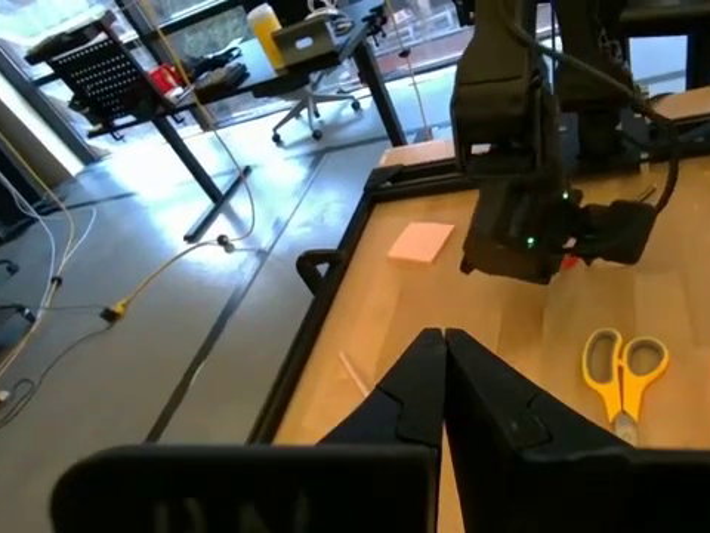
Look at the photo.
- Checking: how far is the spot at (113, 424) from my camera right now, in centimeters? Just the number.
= 200.2
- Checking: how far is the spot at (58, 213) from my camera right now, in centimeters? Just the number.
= 419.4
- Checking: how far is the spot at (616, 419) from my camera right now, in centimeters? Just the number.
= 39.6
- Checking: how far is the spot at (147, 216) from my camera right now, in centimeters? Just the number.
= 341.7
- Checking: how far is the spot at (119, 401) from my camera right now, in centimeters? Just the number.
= 209.3
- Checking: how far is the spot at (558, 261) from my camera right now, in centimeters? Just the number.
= 44.9
